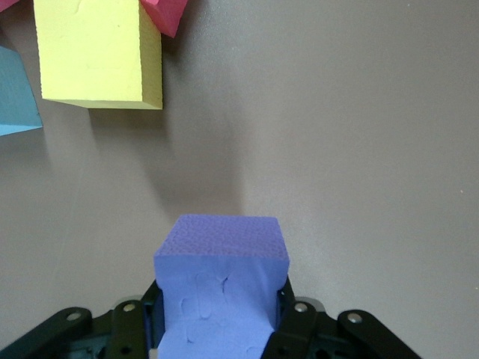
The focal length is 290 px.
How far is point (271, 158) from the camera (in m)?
0.25
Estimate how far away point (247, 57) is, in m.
0.24
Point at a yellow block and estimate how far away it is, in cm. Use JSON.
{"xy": [98, 51], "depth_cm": 17.7}
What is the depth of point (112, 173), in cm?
24.9
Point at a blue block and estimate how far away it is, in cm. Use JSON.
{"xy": [15, 96], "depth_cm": 21.6}
